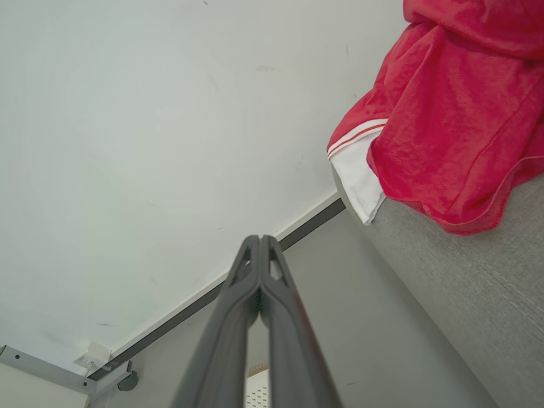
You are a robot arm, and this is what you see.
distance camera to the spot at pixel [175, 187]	71.3 centimetres
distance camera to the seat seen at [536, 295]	15.9 centimetres
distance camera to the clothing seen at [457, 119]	22.7 centimetres
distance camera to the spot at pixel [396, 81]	25.6 centimetres
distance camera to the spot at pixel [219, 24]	56.7 centimetres
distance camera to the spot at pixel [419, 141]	23.9 centimetres
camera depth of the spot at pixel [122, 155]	65.4 centimetres
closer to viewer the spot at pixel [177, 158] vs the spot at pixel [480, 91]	the spot at pixel [480, 91]
